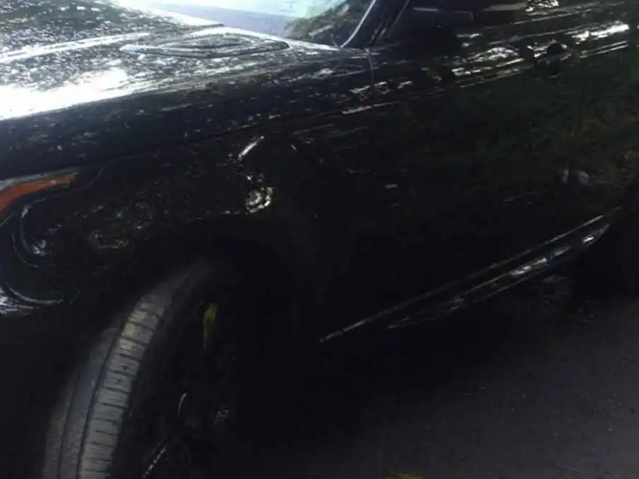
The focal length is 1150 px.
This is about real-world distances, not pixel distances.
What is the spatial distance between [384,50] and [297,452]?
4.28 ft

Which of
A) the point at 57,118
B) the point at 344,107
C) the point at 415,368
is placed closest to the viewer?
the point at 57,118

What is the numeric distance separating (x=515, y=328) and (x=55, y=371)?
2.93 meters

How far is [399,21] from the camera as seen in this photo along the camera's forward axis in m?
3.28

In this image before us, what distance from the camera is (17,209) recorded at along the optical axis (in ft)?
7.31

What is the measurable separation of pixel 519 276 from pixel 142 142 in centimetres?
206

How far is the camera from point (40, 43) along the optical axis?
2.83m

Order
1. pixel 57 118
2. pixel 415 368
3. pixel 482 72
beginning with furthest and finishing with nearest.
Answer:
1. pixel 415 368
2. pixel 482 72
3. pixel 57 118

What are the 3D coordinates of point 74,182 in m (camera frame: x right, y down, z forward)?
(-0.50, -0.12, 2.32)

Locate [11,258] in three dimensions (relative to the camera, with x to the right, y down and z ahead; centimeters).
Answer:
(-61, 4, 222)

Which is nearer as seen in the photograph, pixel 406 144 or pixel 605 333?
pixel 406 144

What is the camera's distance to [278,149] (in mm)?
2829

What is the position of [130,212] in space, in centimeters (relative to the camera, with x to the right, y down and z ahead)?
(-40, -6, 243)

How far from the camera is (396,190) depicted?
3.30m

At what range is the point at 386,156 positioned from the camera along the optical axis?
323 cm

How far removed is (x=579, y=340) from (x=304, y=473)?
1.81 metres

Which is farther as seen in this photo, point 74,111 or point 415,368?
point 415,368

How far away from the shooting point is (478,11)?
330 cm

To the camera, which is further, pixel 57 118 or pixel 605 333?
pixel 605 333

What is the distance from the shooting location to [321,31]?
126 inches

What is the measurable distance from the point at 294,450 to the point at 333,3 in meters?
1.41

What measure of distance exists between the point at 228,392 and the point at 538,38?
1714 millimetres

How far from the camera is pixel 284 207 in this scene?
9.37 ft
